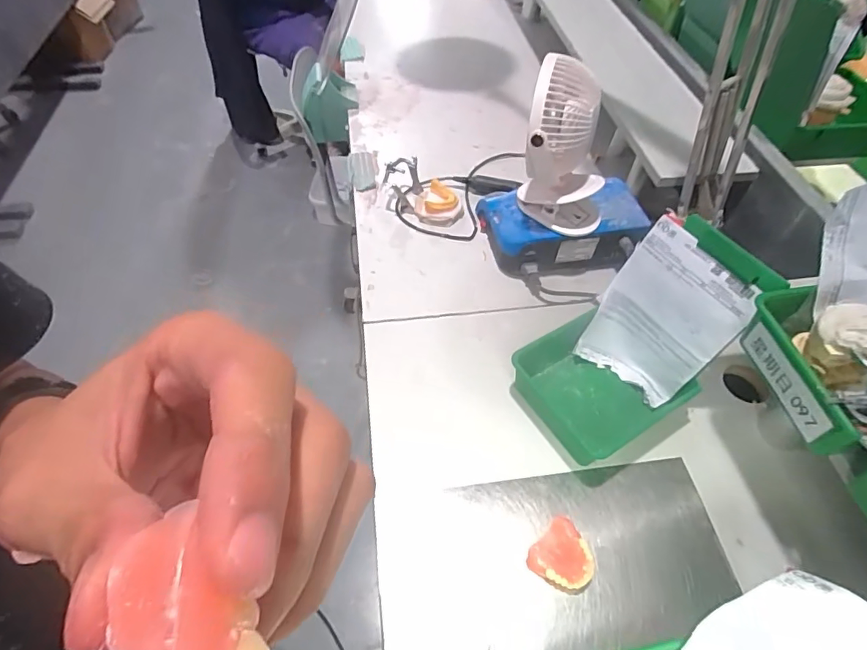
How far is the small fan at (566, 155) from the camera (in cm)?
62.7
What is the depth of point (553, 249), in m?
0.702
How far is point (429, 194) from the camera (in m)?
0.769
